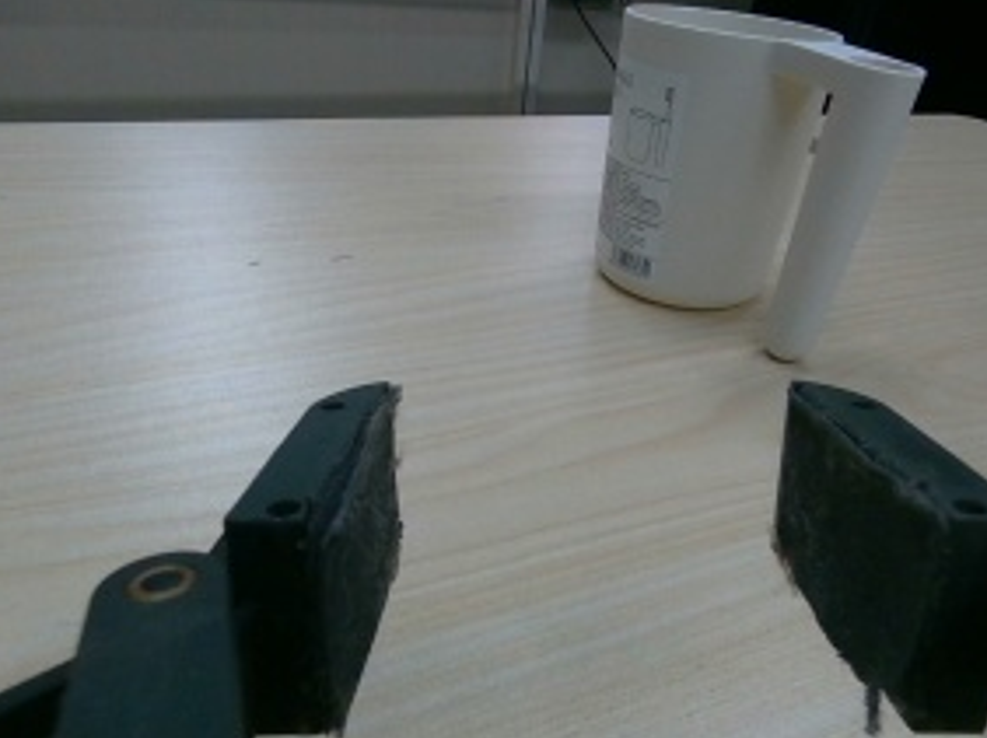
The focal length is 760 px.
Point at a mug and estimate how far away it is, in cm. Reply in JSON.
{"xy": [705, 155], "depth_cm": 24.4}
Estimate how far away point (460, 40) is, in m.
1.47
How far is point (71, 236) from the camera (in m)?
0.28
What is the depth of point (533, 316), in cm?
26.4
